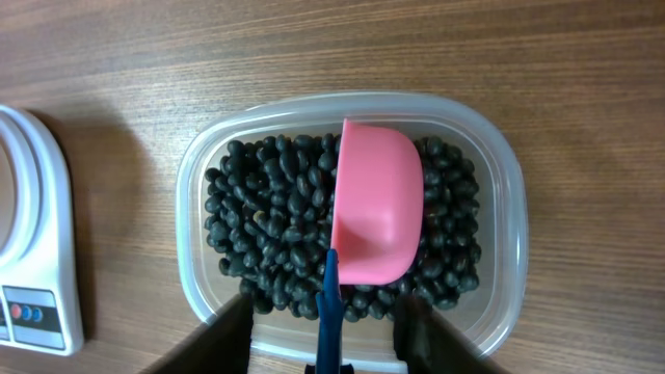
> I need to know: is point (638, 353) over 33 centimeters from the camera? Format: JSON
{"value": false}
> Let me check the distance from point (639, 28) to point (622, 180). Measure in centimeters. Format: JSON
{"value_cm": 7.7}
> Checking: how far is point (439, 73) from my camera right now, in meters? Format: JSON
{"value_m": 0.200}
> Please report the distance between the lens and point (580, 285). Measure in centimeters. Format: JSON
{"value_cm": 18.3}
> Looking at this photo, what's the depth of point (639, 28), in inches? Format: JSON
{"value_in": 6.7}
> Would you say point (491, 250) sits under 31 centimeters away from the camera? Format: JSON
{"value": true}
